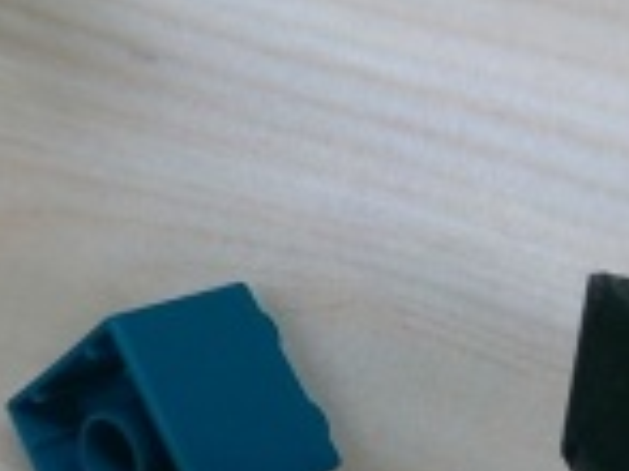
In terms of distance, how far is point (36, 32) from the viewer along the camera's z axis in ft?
0.548

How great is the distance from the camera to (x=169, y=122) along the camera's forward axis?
0.165 meters

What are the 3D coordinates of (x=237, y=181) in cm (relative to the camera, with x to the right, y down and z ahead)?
(-1.4, -0.9, 16.3)

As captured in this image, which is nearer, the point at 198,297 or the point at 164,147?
the point at 198,297

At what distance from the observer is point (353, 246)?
6.36 inches

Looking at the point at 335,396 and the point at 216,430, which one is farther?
the point at 335,396

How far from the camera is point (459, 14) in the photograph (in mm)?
176

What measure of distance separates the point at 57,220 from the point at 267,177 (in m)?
0.037

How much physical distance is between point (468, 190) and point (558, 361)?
0.032 m

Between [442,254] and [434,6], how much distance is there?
0.047 m

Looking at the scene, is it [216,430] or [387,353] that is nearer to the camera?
[216,430]

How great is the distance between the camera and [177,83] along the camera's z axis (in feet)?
0.548

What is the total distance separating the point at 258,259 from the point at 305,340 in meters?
0.016

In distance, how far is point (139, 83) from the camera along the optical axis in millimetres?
166

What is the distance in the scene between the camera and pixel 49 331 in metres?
0.152

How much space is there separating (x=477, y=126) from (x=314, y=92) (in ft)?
0.094

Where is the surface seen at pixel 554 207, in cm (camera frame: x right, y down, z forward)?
(3.9, -0.5, 16.7)

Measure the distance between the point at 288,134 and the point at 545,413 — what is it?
0.205ft

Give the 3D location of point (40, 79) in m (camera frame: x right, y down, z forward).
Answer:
(-0.050, -0.029, 0.164)

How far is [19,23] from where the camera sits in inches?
6.58

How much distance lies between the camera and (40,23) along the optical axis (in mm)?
168
